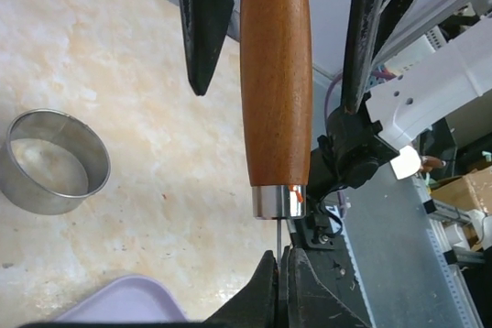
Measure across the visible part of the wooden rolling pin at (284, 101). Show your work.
Physical span ≈ 2.4 cm
Edge pixels: (242, 103), (312, 101)
Span in the image = √((312 − 242)² + (103 − 101)²) = 70 px
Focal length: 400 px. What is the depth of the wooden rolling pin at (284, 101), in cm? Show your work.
Distance = focal length × physical span / span in the image = 400 × 2.4 / 70 = 13.7 cm
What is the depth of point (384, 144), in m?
0.45
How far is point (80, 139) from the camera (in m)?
0.31
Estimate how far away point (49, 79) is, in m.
0.34
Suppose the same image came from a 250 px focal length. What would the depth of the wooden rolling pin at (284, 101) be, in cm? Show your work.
Distance = focal length × physical span / span in the image = 250 × 2.4 / 70 = 8.6 cm
